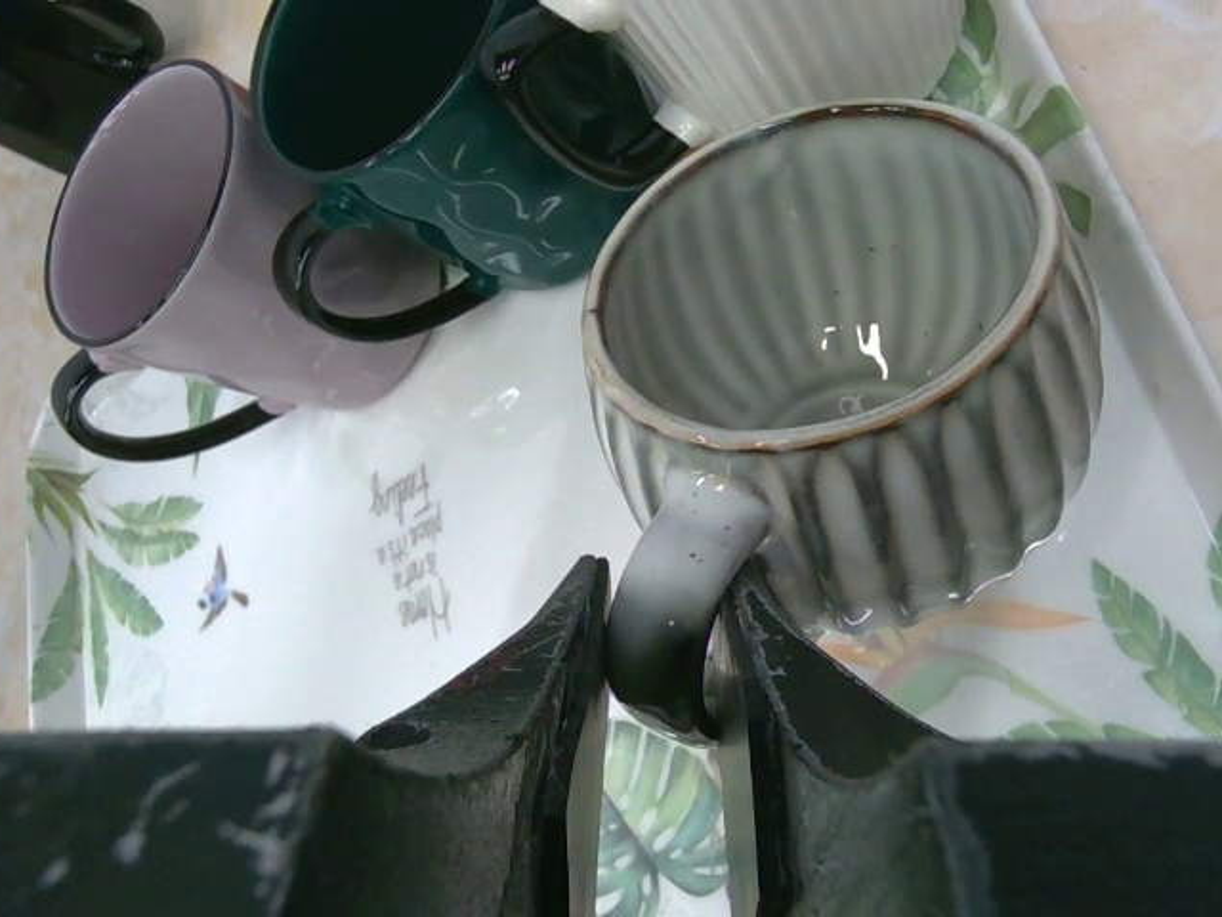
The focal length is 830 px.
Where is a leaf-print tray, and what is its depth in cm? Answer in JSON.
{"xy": [400, 516], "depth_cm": 28.8}
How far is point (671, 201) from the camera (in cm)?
16.9
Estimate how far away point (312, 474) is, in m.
0.311
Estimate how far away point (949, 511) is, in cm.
13.1
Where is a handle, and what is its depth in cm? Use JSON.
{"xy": [703, 535], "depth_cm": 12.5}
